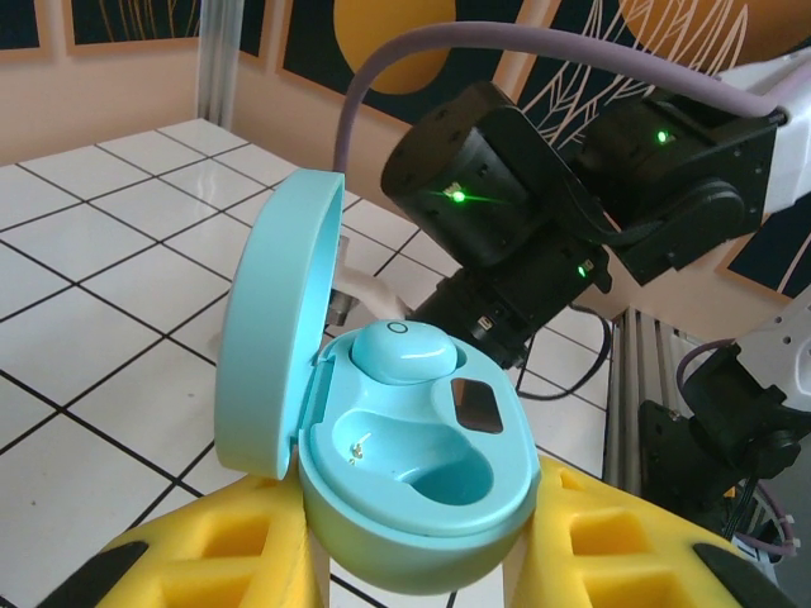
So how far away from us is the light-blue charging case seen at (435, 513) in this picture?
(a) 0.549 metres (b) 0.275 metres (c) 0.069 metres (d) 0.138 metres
(c)
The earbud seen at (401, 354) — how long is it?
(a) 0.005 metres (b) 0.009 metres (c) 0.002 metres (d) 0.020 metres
(d)
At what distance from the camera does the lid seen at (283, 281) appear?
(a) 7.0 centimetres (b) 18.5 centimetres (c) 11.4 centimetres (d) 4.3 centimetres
(a)
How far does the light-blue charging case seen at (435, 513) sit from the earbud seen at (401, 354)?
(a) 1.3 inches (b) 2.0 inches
(a)
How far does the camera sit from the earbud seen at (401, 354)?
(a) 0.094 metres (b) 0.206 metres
(a)
